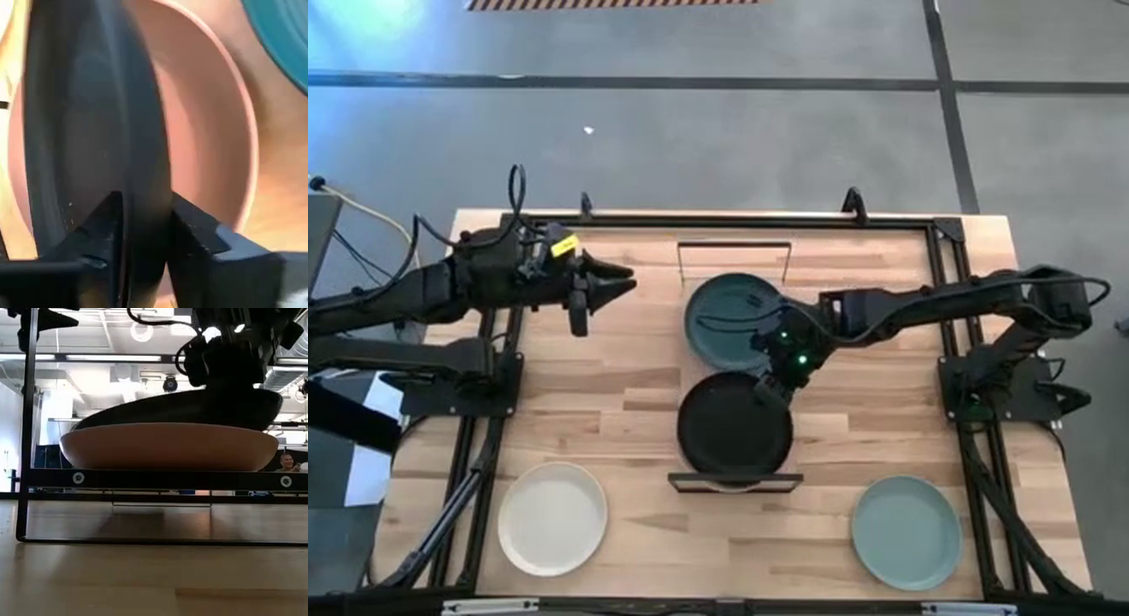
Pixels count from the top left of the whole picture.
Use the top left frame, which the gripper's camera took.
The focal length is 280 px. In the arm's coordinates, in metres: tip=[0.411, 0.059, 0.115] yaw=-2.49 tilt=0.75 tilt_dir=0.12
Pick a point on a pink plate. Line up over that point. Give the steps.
Pink plate: at (221, 146)
Spot straight below the gripper: (208, 186)
Offset right in the image: about 0.008 m
Offset up in the image: about 0.024 m
Image right, in the arm's axes = (cos(yaw), sin(yaw)) = (cos(-2.49), sin(-2.49)) = (-0.795, -0.606)
Image up, in the arm's axes = (-sin(yaw), cos(yaw)) = (0.606, -0.795)
Move = offset right * image right + offset up * image up = 0.008 * (-0.795, -0.606) + 0.024 * (0.606, -0.795) = (0.008, -0.024) m
Goal = tip + move = (0.411, 0.059) + (0.008, -0.024) = (0.419, 0.035) m
Length of the move = sqrt(0.008^2 + (-0.024)^2) = 0.025 m
Lined up to begin with (within 0.02 m)? 0.025 >= 0.02, so no
